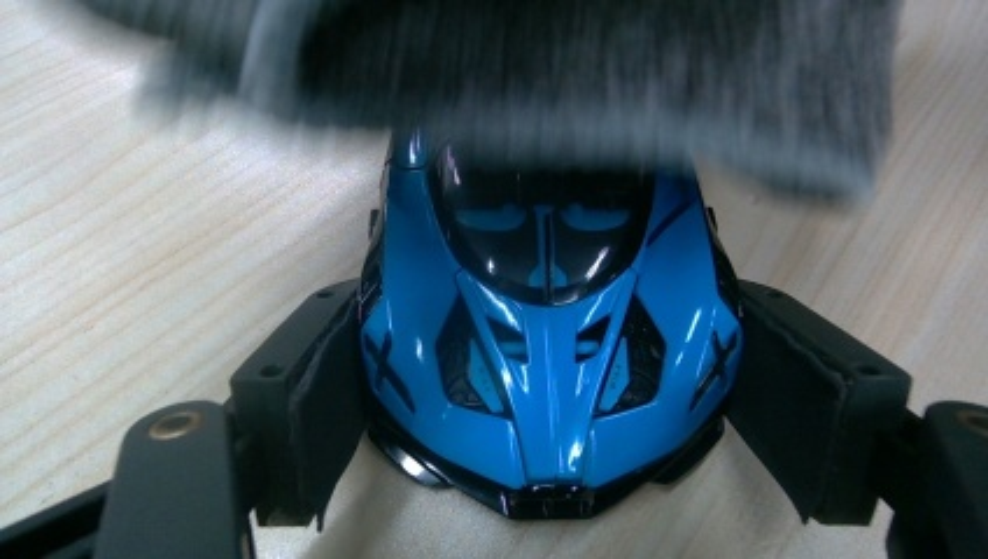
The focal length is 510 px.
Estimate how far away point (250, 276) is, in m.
0.119
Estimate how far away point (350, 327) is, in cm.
8.0
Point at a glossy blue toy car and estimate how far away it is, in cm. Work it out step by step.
Position in the image: (546, 294)
Endpoints: (359, 310), (737, 364)
Apparent size = √((737 − 359)² + (364 − 310)²) = 382 px
Real size ≈ 6.1 cm
Distance from the camera = focal length × real size / apparent size = 510 × 6.1 / 382 = 8.1 cm
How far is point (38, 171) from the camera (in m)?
0.134
